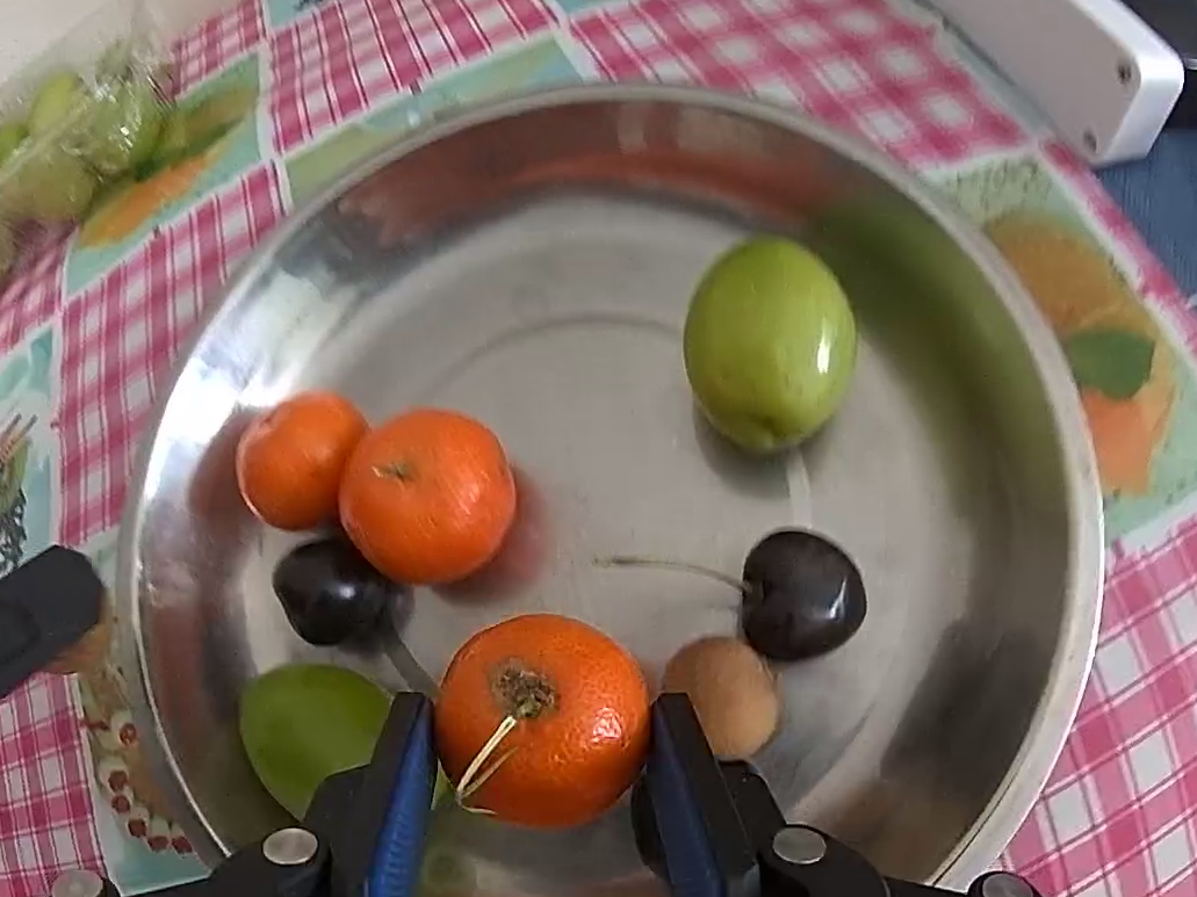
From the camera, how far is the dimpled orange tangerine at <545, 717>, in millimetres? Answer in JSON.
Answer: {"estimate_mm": 107}
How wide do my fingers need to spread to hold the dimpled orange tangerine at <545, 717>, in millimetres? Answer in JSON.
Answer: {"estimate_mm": 34}
